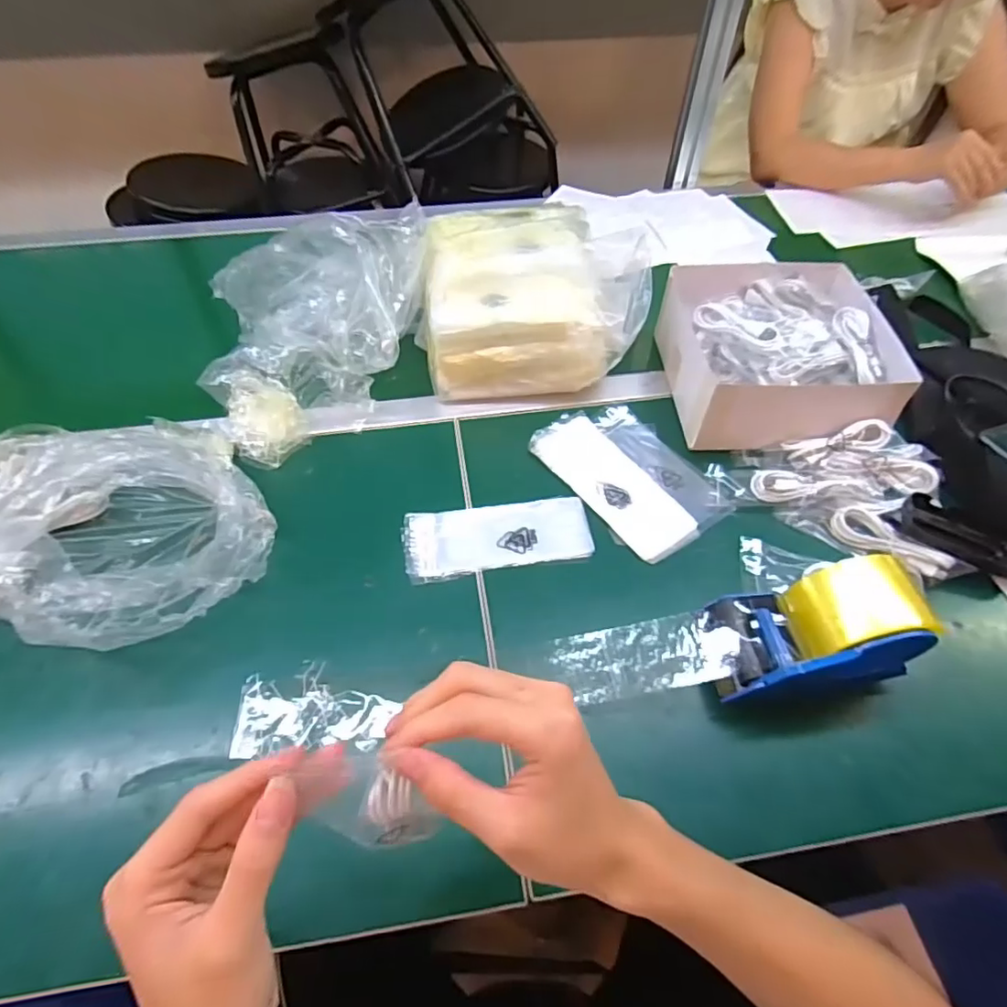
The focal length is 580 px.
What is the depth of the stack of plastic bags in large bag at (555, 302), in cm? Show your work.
Edge pixels: (422, 299), (651, 299)
Physical size ≈ 26.6 cm
Size in pixels = 651 - 422 = 229 px
Depth = focal length × physical size / size in pixels = 580 × 26.6 / 229 = 67.4 cm
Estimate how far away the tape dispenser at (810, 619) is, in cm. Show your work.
Edge pixels: (715, 687), (939, 624)
Physical size ≈ 17.6 cm
Size in pixels = √((939 - 715)² + (687 - 624)²) = 233 px
Depth = focal length × physical size / size in pixels = 580 × 17.6 / 233 = 43.8 cm
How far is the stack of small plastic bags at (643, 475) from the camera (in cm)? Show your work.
Edge pixels: (565, 415), (692, 541)
Physical size ≈ 18.2 cm
Size in pixels = √((692 - 565)² + (541 - 415)²) = 179 px
Depth = focal length × physical size / size in pixels = 580 × 18.2 / 179 = 59.0 cm
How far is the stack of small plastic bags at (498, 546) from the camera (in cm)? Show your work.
Edge pixels: (403, 550), (589, 529)
Physical size ≈ 17.6 cm
Size in pixels = √((589 - 403)² + (550 - 529)²) = 187 px
Depth = focal length × physical size / size in pixels = 580 × 17.6 / 187 = 54.6 cm
